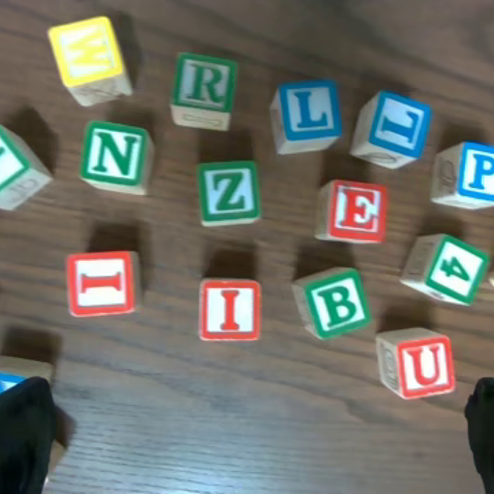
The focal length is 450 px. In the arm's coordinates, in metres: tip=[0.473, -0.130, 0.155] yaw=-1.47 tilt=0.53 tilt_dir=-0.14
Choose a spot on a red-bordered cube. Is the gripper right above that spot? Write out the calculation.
Red-bordered cube: pixel (228, 295)
Going straight down, the gripper lands at: (219, 328)
Error right in the image ≈ 0.004 m
Error up in the image ≈ 0.017 m
Image right, in the arm's axes = (cos(yaw), sin(yaw)) = (cos(-1.47), sin(-1.47)) = (0.101, -0.995)
Image up, in the arm's axes = (-sin(yaw), cos(yaw)) = (0.995, 0.101)
Move = error right × image right + error up × image up = 0.004 × (0.101, -0.995) + 0.017 × (0.995, 0.101) = (0.017, -0.002) m
Goal = tip + move = (0.473, -0.130) + (0.017, -0.002) = (0.490, -0.132) m
Length of the move = √(0.017² + (-0.002)²) = 0.017 m
Lined up (within 0.02 m)? 0.017 < 0.02, so yes
